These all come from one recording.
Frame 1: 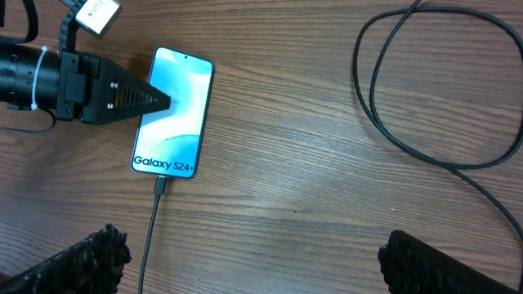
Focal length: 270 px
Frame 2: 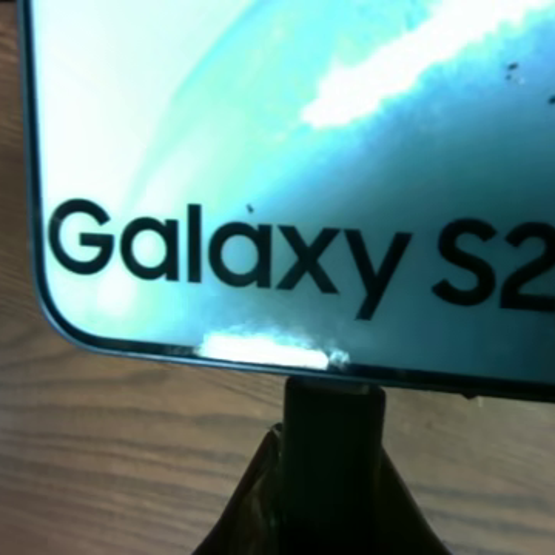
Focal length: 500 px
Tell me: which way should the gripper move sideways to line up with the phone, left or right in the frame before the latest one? left
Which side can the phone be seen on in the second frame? right
